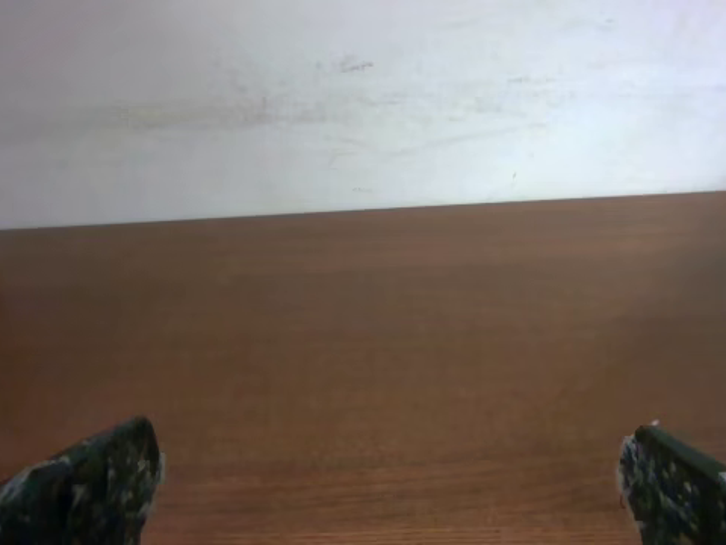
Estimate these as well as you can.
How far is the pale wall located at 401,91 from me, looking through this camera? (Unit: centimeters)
About 56.1cm.
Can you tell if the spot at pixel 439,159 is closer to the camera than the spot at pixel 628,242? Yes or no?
No.
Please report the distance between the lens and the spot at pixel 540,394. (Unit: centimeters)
About 32.8cm.
